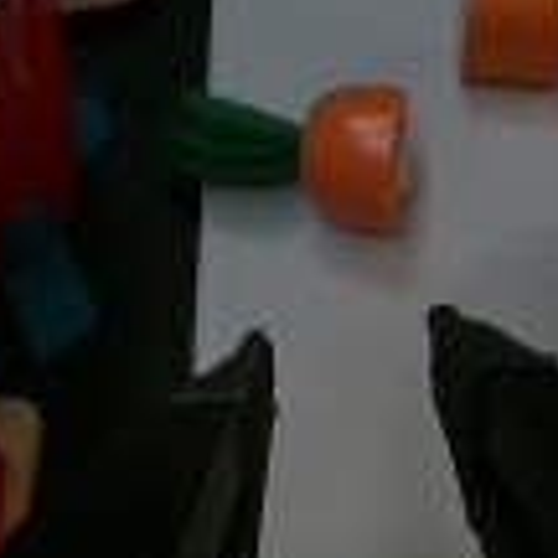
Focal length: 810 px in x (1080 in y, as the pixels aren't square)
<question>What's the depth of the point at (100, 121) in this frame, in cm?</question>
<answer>32.3 cm.</answer>
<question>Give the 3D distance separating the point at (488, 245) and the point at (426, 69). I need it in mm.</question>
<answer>64 mm.</answer>
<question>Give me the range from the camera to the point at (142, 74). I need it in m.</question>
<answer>0.334 m.</answer>
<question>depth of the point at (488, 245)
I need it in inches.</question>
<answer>11.4 in.</answer>
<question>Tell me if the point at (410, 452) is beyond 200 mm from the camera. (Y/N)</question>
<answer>Y.</answer>
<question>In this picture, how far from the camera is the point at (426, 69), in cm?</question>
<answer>32.0 cm.</answer>
